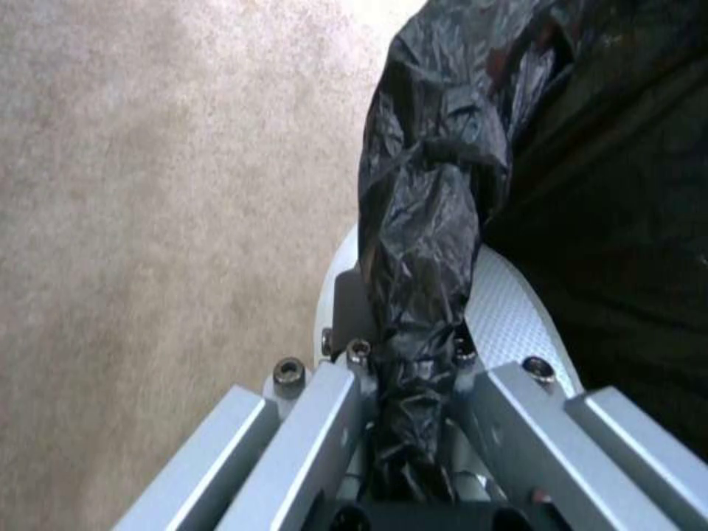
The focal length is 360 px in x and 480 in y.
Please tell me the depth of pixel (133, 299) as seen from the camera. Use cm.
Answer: 43.0 cm.
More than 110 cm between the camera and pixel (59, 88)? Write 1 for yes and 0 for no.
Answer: 0
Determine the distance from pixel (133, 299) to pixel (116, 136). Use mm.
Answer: 186 mm.
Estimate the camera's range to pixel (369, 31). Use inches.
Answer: 29.1 in.
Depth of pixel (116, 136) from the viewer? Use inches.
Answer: 19.4 in.
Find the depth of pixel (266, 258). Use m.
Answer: 0.503 m.
